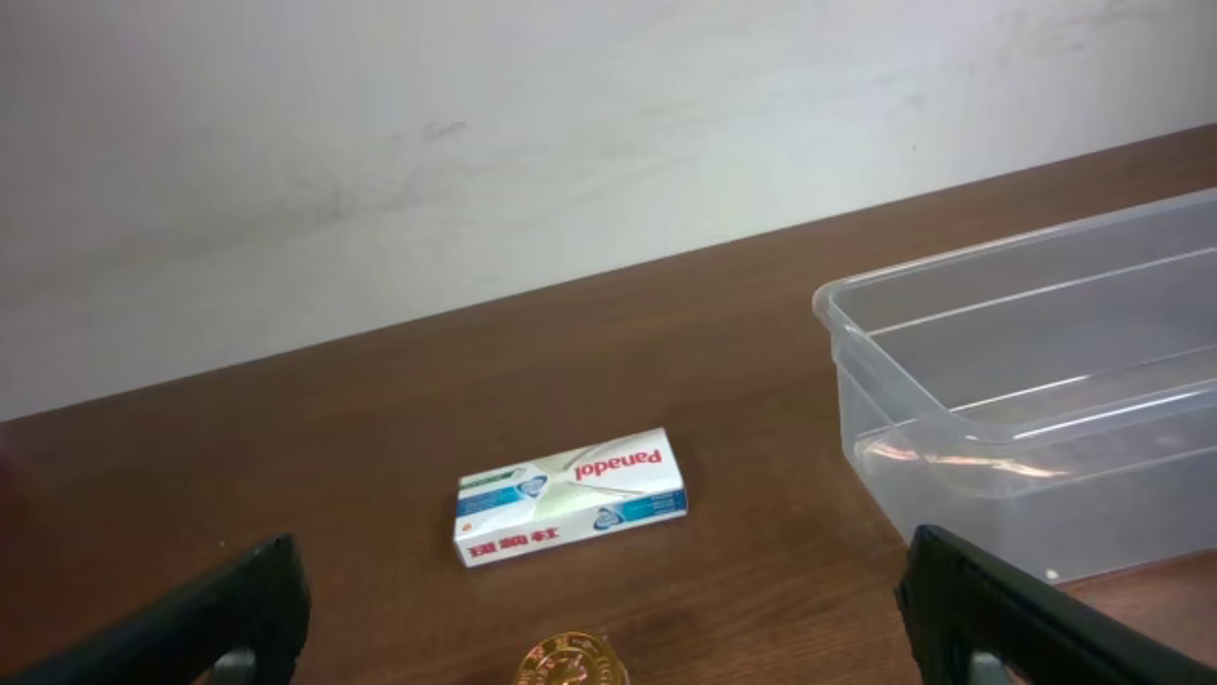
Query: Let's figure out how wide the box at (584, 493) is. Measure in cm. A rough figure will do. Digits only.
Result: 5
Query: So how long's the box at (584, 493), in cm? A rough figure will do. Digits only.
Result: 12
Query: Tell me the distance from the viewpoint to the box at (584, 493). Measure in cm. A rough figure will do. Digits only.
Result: 33
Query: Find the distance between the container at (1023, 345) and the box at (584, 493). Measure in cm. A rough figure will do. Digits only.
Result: 25
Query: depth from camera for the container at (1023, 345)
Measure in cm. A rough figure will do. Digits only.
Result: 33
